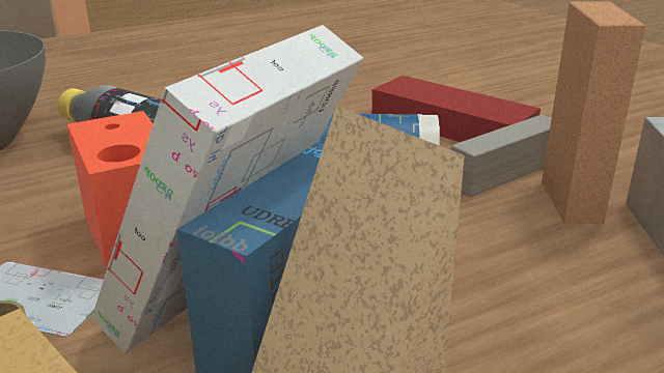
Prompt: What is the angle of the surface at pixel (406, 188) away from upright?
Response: 25°

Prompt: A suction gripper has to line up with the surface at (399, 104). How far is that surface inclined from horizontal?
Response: 90°

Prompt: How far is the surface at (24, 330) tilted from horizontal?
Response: 0°

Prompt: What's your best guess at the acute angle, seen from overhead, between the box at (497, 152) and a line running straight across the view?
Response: 36°

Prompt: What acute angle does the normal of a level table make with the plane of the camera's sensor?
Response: 28°

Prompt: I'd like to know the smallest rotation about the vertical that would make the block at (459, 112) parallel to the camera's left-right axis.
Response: 39°

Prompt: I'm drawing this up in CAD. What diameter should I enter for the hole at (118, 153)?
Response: 1 inch

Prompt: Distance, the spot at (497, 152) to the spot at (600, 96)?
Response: 4 inches

